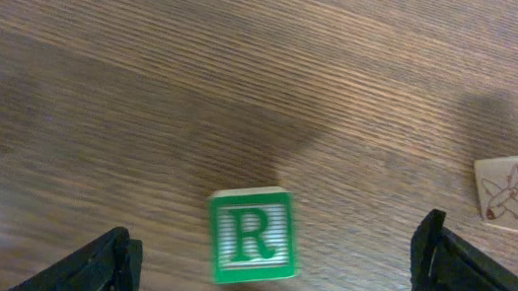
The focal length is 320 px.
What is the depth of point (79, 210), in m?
0.141
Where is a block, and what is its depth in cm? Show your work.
Pixel: (255, 254)
Endpoints: (211, 238), (294, 231)
Span in pixels = √((294 - 211)² + (238 - 231)²) = 83 px
Real span ≈ 2.9 cm
Distance from the camera = focal length × real span / span in pixels = 320 × 2.9 / 83 = 11.2 cm
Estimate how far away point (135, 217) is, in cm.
14.2
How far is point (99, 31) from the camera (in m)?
0.151
